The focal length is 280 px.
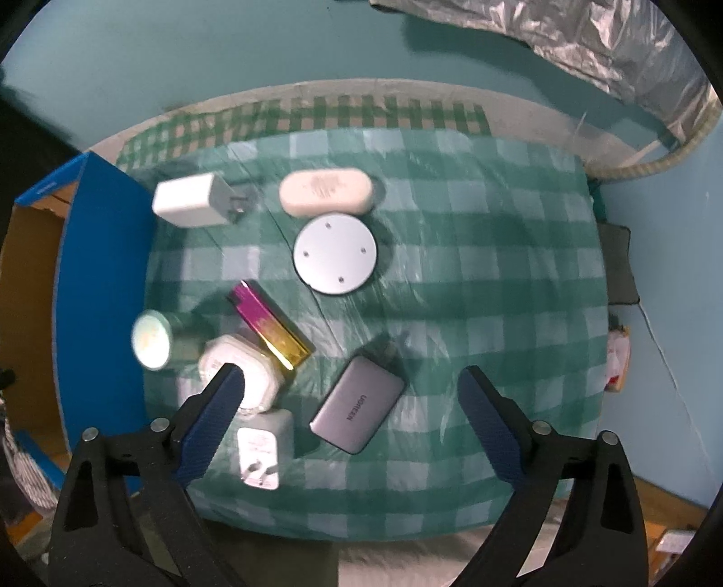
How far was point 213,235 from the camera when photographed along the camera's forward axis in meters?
0.23

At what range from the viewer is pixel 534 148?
21.7 cm

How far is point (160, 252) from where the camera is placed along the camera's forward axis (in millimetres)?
227

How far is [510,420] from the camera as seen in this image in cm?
6.7

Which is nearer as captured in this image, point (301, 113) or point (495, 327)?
point (495, 327)

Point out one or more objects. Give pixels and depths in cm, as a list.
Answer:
- white hexagonal adapter (258, 381): 19.0 cm
- small white plug (261, 447): 15.7 cm
- green checked tablecloth (487, 289): 21.0 cm
- pink-gold bar (270, 330): 20.4 cm
- round grey disc (335, 253): 19.1 cm
- white plug adapter (192, 198): 17.8 cm

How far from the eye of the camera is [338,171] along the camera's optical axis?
0.657 feet

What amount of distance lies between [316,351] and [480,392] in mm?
145

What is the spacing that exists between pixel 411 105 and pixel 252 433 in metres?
0.74

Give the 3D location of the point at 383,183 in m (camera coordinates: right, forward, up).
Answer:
(0.028, 0.223, 0.092)

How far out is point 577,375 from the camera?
0.634 ft

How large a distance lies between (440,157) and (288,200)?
140 mm

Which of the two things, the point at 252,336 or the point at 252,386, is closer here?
the point at 252,386

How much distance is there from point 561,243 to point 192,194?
0.33 meters

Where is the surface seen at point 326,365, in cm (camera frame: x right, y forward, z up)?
(-1.8, 21.0, -5.6)

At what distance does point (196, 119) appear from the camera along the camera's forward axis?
2.000ft

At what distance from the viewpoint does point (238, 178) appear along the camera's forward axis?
231 millimetres

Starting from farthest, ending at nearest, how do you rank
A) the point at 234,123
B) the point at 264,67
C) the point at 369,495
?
the point at 234,123 → the point at 264,67 → the point at 369,495
